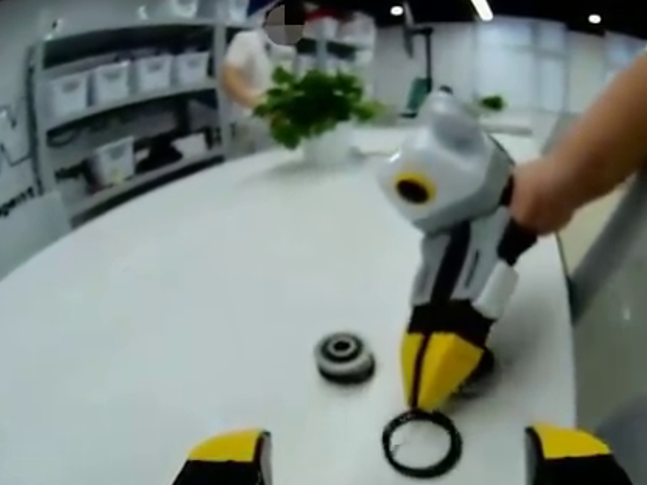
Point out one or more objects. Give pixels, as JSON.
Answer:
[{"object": "ring", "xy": [422, 445]}]

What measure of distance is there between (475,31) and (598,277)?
523.0 cm

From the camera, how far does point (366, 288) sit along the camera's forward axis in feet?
1.087

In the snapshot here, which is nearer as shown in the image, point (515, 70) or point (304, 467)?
point (304, 467)

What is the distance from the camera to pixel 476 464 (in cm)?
14.2

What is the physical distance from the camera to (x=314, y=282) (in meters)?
0.358

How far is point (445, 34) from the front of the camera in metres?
4.133

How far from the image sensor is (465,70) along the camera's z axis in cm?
413.1

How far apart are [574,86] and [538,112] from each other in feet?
2.392

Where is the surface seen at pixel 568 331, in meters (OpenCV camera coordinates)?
(0.210, 0.075, 0.221)

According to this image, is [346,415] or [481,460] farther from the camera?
[346,415]

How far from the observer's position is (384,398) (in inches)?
7.95

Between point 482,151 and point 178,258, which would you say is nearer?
point 482,151

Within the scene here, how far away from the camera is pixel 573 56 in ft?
10.418

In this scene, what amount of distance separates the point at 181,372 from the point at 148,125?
277.3cm

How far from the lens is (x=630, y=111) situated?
0.169 metres

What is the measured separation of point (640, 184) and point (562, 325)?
175mm

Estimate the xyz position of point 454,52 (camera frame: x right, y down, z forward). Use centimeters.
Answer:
(179.5, -296.2, 413.4)
